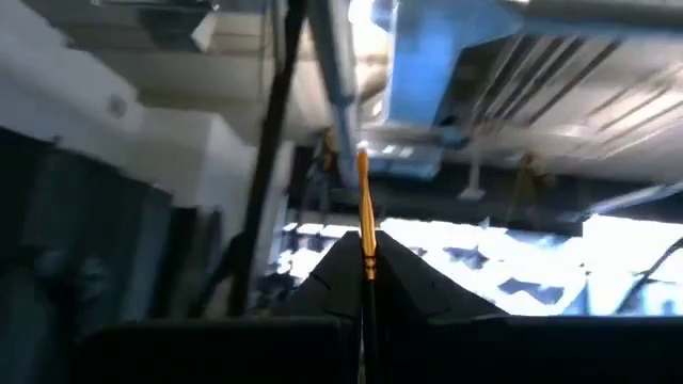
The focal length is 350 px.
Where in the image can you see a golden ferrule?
[364,219]

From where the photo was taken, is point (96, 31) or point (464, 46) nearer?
point (464, 46)

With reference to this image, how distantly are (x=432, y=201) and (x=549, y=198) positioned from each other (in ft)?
4.769

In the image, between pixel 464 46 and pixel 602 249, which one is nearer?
pixel 464 46

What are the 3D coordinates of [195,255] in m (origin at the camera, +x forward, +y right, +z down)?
(3.645, -1.513, 0.705)

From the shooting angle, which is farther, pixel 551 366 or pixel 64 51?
pixel 64 51

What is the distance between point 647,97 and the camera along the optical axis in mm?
2828

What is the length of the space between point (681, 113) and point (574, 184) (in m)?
1.557

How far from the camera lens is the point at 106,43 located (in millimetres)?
3115

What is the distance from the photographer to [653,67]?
252.9cm

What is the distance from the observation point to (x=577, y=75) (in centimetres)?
270.4

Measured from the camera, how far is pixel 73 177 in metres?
2.615

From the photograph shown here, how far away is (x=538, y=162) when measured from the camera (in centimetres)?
420.3

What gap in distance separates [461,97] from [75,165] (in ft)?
10.784

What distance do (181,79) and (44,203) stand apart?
1.735 meters

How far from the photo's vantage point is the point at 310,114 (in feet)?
13.287

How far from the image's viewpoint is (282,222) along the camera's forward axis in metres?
4.676

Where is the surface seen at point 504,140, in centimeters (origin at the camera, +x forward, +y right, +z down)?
(381.7, 181.8, -53.3)
